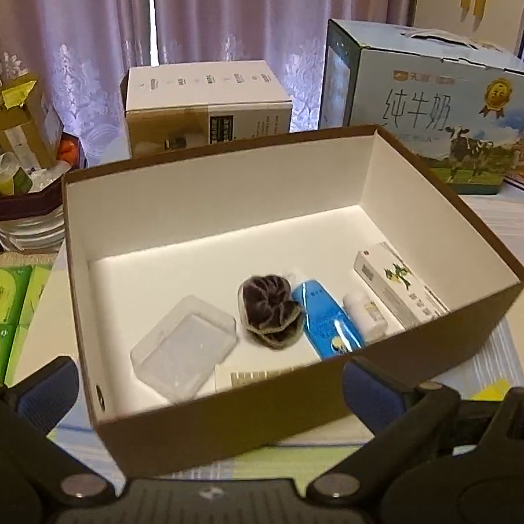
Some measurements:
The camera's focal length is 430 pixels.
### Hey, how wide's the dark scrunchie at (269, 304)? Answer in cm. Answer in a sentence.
Measured across, the dark scrunchie at (269, 304) comes to 5.2 centimetres.

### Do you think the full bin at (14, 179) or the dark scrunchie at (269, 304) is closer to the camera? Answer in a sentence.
The full bin at (14, 179) and the dark scrunchie at (269, 304) differ in depth, and the closer of them is the dark scrunchie.

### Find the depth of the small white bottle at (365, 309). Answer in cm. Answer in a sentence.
Measured from the camera, the small white bottle at (365, 309) is 37.8 centimetres away.

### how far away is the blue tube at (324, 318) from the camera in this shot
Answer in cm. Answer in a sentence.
In camera coordinates, the blue tube at (324, 318) has a depth of 38.2 centimetres.

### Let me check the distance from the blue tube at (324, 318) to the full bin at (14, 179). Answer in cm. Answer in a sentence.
In the real scene, the blue tube at (324, 318) and the full bin at (14, 179) are separated by 79.6 centimetres, point to point.

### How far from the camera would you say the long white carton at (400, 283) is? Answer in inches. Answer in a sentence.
From the viewpoint of this photo, the long white carton at (400, 283) is 15.6 inches away.

